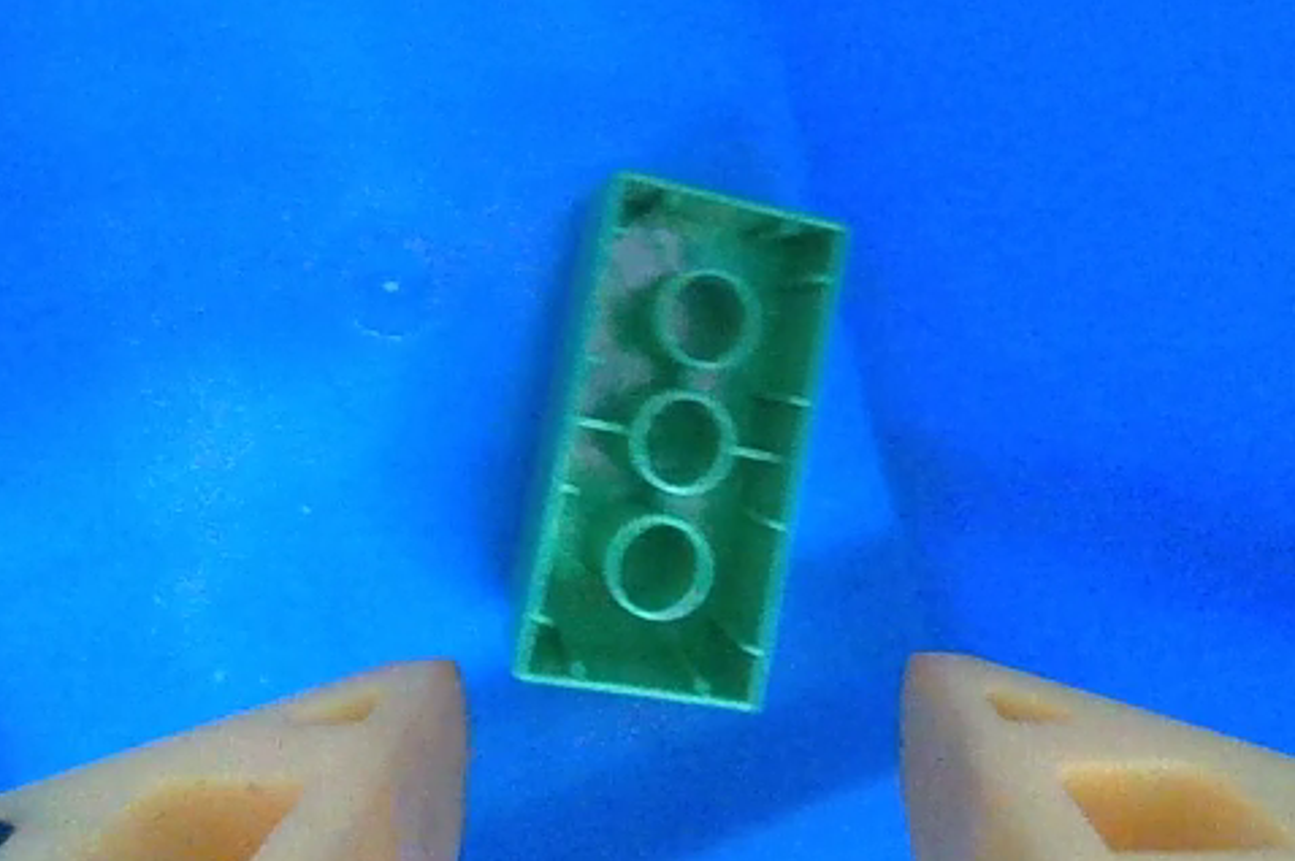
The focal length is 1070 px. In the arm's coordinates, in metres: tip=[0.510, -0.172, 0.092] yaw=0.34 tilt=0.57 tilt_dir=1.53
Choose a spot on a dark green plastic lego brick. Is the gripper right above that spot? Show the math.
Dark green plastic lego brick: at (684, 410)
Going straight down, the gripper lands at: (591, 607)
Error right in the image ≈ 0.011 m
Error up in the image ≈ 0.026 m
Image right, in the arm's axes = (cos(yaw), sin(yaw)) = (cos(0.34), sin(0.34)) = (0.943, 0.333)
Image up, in the arm's axes = (-sin(yaw), cos(yaw)) = (-0.333, 0.943)
Move = error right × image right + error up × image up = 0.011 × (0.943, 0.333) + 0.026 × (-0.333, 0.943) = (0.002, 0.028) m
Target = tip + move = (0.510, -0.172) + (0.002, 0.028) = (0.512, -0.144) m
Length of the move = √(0.002² + 0.028²) = 0.028 m
Lined up (within 0.02 m)? 0.028 ≥ 0.02, so no
